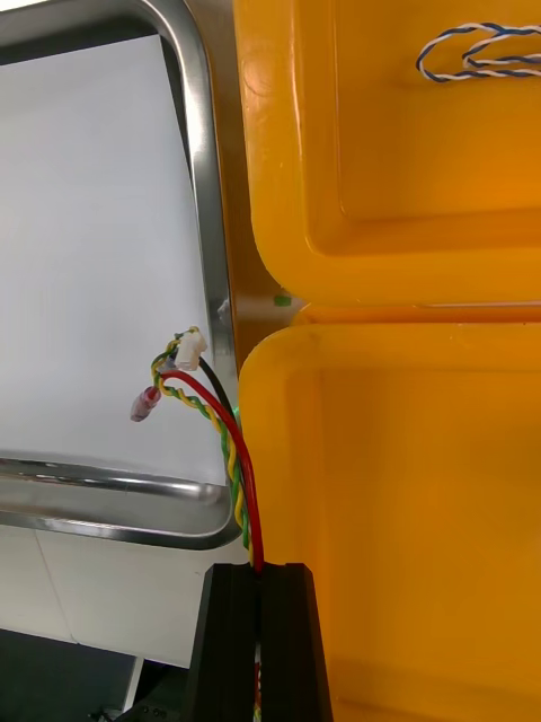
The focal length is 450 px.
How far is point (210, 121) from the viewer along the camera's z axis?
0.16 m

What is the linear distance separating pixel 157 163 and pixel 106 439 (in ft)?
0.52

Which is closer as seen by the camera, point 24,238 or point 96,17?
point 96,17

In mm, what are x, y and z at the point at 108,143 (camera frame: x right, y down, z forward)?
(-67, -95, 194)

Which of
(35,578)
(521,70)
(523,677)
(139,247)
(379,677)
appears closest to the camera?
(521,70)

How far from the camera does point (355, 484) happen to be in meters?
0.23

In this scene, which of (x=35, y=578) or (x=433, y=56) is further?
(x=35, y=578)

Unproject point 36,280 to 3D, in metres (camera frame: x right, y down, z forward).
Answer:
(-0.118, -0.042, 0.232)

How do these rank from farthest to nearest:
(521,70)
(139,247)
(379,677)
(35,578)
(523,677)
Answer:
(35,578)
(379,677)
(523,677)
(139,247)
(521,70)

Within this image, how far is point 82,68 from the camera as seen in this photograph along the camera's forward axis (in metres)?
0.18

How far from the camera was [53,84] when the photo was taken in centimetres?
18.7

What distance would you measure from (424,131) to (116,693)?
78.5 cm

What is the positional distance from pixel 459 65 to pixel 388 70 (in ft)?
0.08

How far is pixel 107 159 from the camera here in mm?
197

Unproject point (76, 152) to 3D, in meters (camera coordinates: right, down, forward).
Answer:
(-0.084, -0.094, 0.200)

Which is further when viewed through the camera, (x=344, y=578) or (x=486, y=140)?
(x=344, y=578)

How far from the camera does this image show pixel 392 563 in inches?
9.73

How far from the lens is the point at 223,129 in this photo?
18.6 cm

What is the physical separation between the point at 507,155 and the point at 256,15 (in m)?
0.11

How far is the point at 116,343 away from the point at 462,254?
0.573 ft

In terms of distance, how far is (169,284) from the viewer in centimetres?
21.4

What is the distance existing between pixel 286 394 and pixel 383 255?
2.15 inches

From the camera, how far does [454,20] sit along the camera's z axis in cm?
15.2
